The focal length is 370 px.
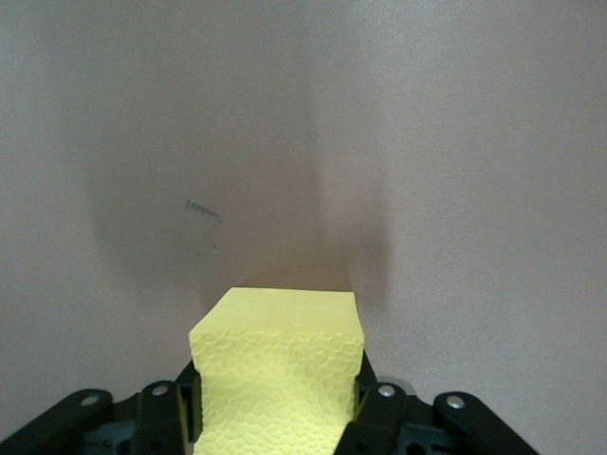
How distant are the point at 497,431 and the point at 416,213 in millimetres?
97

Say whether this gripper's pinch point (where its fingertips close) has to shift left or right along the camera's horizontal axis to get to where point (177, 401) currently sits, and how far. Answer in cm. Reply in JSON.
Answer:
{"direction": "left", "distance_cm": 2.8}

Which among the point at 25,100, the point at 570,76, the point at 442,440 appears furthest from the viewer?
the point at 25,100

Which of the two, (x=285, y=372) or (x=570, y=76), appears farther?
(x=570, y=76)

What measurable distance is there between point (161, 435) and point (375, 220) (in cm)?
12.1

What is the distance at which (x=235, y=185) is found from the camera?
0.579 ft

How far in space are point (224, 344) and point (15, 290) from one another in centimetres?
14.6

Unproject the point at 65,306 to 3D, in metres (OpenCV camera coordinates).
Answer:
(-0.127, 0.040, 0.192)

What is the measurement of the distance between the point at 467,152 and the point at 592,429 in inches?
5.72

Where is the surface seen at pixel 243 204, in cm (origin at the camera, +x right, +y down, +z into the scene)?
(-3.0, -1.3, 17.7)

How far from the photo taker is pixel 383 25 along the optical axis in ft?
0.532

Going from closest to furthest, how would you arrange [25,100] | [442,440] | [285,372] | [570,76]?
[442,440] → [285,372] → [570,76] → [25,100]

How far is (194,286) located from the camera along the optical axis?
0.184 meters

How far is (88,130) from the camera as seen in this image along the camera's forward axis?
7.08 inches

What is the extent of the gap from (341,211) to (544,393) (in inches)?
5.14

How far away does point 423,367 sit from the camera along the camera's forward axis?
17.8 centimetres

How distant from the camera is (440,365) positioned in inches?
6.99

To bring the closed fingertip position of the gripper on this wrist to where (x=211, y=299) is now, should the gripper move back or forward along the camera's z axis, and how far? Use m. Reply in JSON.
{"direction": "forward", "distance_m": 0.020}

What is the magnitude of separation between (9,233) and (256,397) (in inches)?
6.40

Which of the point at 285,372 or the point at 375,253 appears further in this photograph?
the point at 375,253

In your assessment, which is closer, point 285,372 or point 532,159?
point 285,372

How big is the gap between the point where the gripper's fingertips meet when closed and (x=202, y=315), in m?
0.051

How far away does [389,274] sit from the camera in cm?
17.5

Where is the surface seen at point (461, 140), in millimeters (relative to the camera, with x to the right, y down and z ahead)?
(70, -41, 165)

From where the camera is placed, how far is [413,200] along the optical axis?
0.170 m

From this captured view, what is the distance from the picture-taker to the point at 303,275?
17.8 cm

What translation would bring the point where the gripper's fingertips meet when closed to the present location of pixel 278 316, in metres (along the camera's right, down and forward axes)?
(0.000, -0.031, -0.028)
